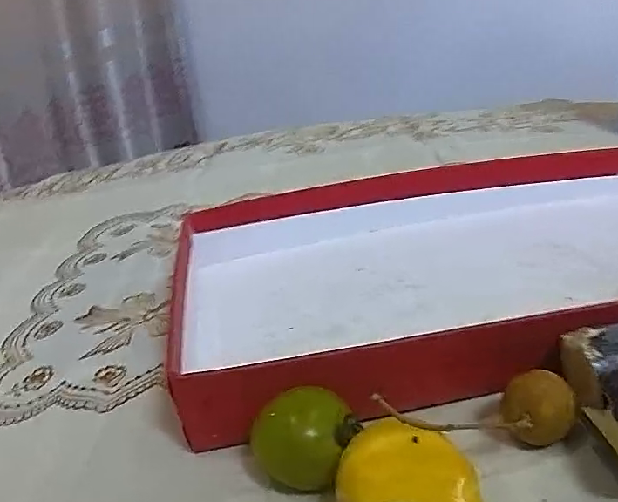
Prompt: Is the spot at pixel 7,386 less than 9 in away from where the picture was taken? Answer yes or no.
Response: No

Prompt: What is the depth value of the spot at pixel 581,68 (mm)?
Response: ~1178 mm

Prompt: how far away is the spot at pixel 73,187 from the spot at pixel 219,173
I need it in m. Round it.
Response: ~0.18 m

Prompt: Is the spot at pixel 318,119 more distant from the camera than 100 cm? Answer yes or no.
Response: Yes

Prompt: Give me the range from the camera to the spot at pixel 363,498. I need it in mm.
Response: ~177 mm

